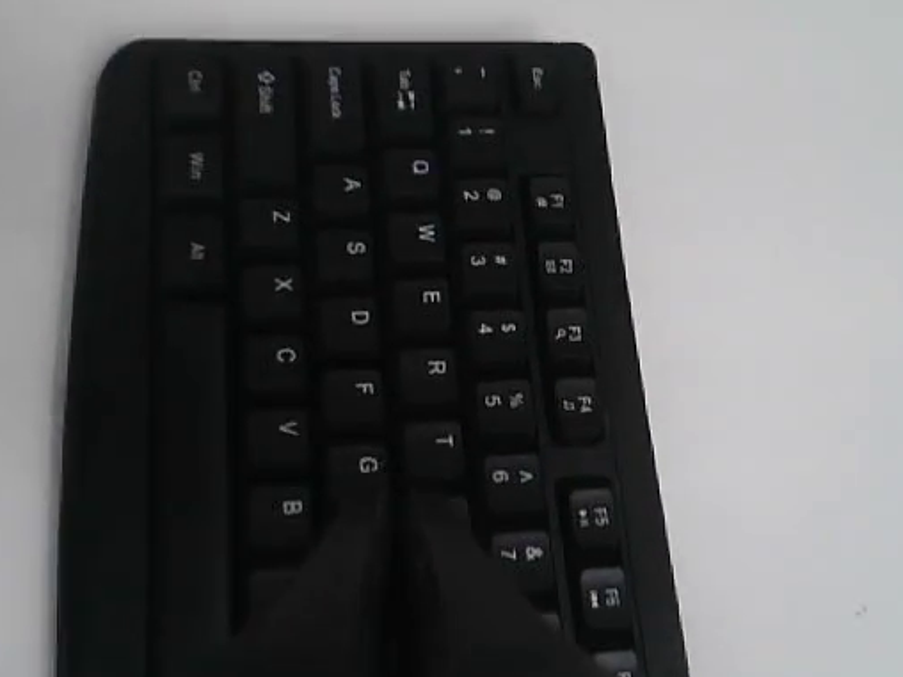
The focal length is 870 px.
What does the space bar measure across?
0.7 inches
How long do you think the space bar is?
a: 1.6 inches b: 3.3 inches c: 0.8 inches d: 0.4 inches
b
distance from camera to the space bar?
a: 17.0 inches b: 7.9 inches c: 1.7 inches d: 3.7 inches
b
